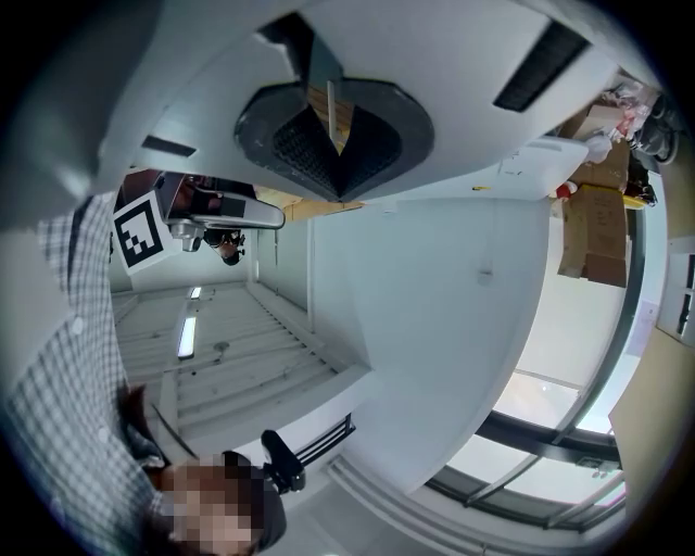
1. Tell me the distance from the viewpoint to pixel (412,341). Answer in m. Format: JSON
{"estimate_m": 1.3}
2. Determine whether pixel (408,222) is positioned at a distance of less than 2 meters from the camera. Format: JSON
{"estimate": true}
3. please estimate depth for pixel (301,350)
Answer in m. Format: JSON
{"estimate_m": 2.3}
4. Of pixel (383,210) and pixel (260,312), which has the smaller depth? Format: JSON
{"estimate": "pixel (383,210)"}
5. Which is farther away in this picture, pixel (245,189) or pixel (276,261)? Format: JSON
{"estimate": "pixel (276,261)"}
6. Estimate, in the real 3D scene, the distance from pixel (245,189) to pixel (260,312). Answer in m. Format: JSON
{"estimate_m": 3.7}
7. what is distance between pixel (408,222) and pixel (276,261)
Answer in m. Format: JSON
{"estimate_m": 3.3}
